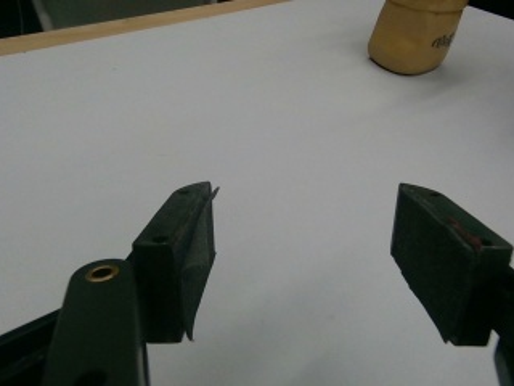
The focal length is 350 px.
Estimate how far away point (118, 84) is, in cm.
30.0
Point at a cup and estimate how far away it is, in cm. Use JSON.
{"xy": [415, 37], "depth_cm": 32.3}
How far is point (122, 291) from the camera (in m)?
0.063
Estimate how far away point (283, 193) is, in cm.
22.0
